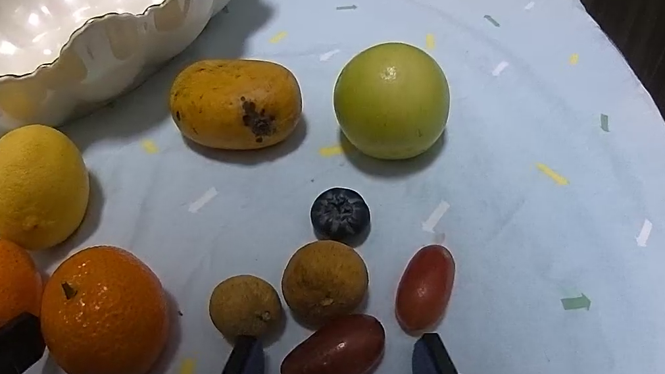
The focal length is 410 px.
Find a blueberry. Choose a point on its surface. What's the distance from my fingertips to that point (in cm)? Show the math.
Where the fingertips would meet: at (340, 351), depth ≈ 12.9 cm
Blueberry: at (340, 216), depth ≈ 14.3 cm
Ahead = object depth - fingertip depth = 14.3 - 12.9 = 1.4 cm
Right of the fingertips ≈ 0.0 cm
Down from the fingertips ≈ -4.4 cm
Straight-line distance = √(ahead² + right² + down²) = √(1.4² + 0.0² + (-4.4)²) = 4.6 cm
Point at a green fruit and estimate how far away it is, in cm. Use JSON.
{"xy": [390, 101], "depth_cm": 14.1}
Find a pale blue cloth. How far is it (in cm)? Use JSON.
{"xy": [561, 113], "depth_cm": 17.9}
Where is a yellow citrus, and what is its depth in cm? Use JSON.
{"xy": [35, 186], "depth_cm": 12.6}
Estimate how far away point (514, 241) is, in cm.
14.3
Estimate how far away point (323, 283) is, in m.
0.120
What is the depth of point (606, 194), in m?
0.150
